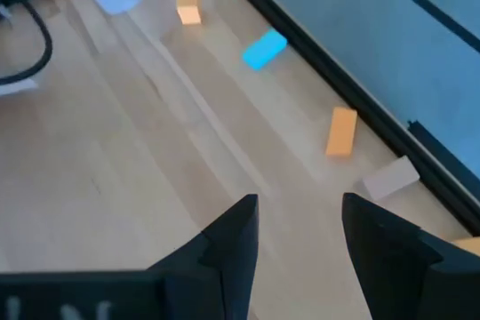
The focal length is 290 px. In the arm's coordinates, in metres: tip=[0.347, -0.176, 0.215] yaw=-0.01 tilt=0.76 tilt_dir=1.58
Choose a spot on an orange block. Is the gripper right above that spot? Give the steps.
Orange block: at (341, 132)
Spot straight below the gripper: (286, 256)
Offset right in the image ≈ 0.070 m
Offset up in the image ≈ 0.144 m
Image right, in the arm's axes = (cos(yaw), sin(yaw)) = (cos(-0.01), sin(-0.01)) = (1.000, -0.010)
Image up, in the arm's axes = (-sin(yaw), cos(yaw)) = (0.010, 1.000)
Move = offset right · image right + offset up · image up = 0.070 · (1.000, -0.010) + 0.144 · (0.010, 1.000) = (0.071, 0.143) m
Target = tip + move = (0.347, -0.176) + (0.071, 0.143) = (0.418, -0.033) m
Distance to move = √(0.071² + 0.143²) = 0.160 m
Lined up (within 0.02 m)? 0.160 ≥ 0.02, so no
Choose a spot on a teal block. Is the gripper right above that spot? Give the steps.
Teal block: at (263, 49)
Spot straight below the gripper: (286, 256)
Offset right in the image ≈ -0.029 m
Offset up in the image ≈ 0.271 m
Image right, in the arm's axes = (cos(yaw), sin(yaw)) = (cos(-0.01), sin(-0.01)) = (1.000, -0.010)
Image up, in the arm's axes = (-sin(yaw), cos(yaw)) = (0.010, 1.000)
Move = offset right · image right + offset up · image up = -0.029 · (1.000, -0.010) + 0.271 · (0.010, 1.000) = (-0.026, 0.271) m
Target = tip + move = (0.347, -0.176) + (-0.026, 0.271) = (0.321, 0.095) m
Distance to move = √((-0.026)² + 0.271²) = 0.272 m
Lined up (within 0.02 m)? 0.272 ≥ 0.02, so no
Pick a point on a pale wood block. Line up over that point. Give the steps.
Pale wood block: at (390, 178)
Spot straight below the gripper: (286, 256)
Offset right in the image ≈ 0.116 m
Offset up in the image ≈ 0.080 m
Image right, in the arm's axes = (cos(yaw), sin(yaw)) = (cos(-0.01), sin(-0.01)) = (1.000, -0.010)
Image up, in the arm's axes = (-sin(yaw), cos(yaw)) = (0.010, 1.000)
Move = offset right · image right + offset up · image up = 0.116 · (1.000, -0.010) + 0.080 · (0.010, 1.000) = (0.117, 0.079) m
Target = tip + move = (0.347, -0.176) + (0.117, 0.079) = (0.464, -0.097) m
Distance to move = √(0.117² + 0.079²) = 0.141 m
Lined up already (within 0.02 m)? 0.141 ≥ 0.02, so no
